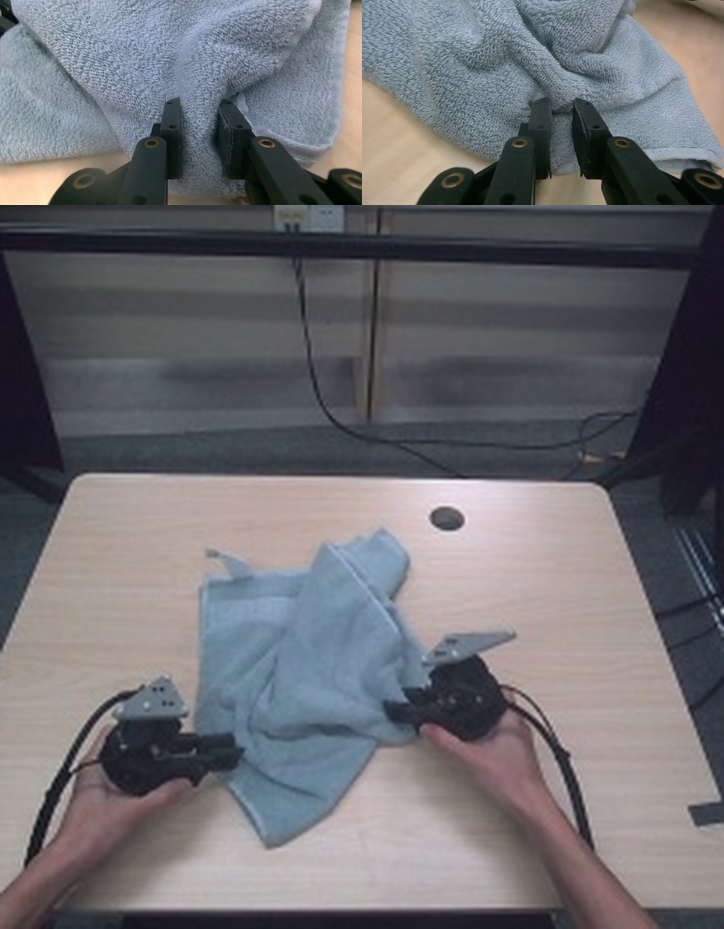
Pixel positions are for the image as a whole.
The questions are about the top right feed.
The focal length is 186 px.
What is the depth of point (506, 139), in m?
0.096
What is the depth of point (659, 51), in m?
0.153
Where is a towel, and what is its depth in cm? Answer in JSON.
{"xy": [490, 64], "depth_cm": 9.9}
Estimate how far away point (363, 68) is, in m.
0.101
